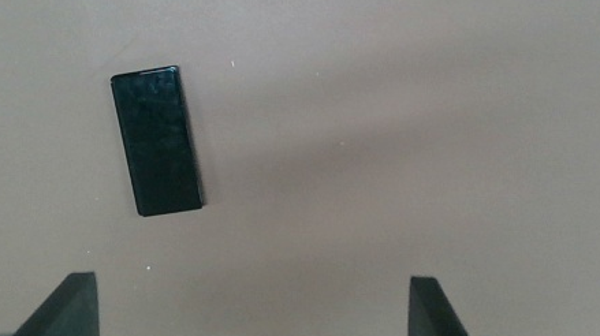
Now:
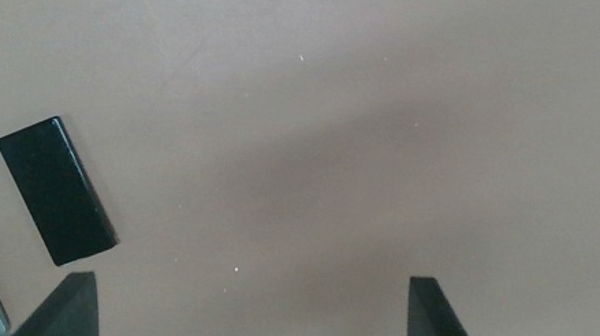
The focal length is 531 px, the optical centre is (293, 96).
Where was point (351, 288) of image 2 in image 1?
[262, 300]
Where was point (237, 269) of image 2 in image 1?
[148, 268]
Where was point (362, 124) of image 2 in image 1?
[288, 137]
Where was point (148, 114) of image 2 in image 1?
[73, 102]
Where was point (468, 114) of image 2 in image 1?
[395, 138]
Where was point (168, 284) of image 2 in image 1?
hidden
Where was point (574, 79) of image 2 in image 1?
[505, 116]
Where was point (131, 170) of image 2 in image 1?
[51, 157]
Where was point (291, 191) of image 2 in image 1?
[210, 196]
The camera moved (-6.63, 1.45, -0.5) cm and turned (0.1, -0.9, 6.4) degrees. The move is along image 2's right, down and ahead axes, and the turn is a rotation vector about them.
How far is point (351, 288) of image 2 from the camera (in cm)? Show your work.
In image 1: (262, 300)
Lens distortion: small
With the camera's turn undone = (262, 300) rotated by (-0.1, 0.9, -6.4) degrees = (293, 303)
Disparity in x = 293 - 351 = -58 px
Pixels from centre = 293 - 293 = 0 px
Depth = (focal length * move right - pixels from centre * move ahead) / disparity = (531 * (-6.63) - 0 * (-0.5)) / (-58) = (-3520.53 - 0) / (-58) = -3520.53 / (-58) = 60.7 cm
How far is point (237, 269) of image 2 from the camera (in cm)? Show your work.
In image 1: (148, 268)
Lens distortion: small
With the camera's turn undone = (148, 268) rotated by (-0.1, 0.9, -6.4) degrees = (177, 283)
Disparity in x = 177 - 237 = -60 px
Pixels from centre = 177 - 293 = -116 px
Depth = (focal length * move right - pixels from centre * move ahead) / disparity = (531 * (-6.63) - (-116) * (-0.5)) / (-60) = (-3520.53 - 58) / (-60) = -3578.53 / (-60) = 59.6 cm
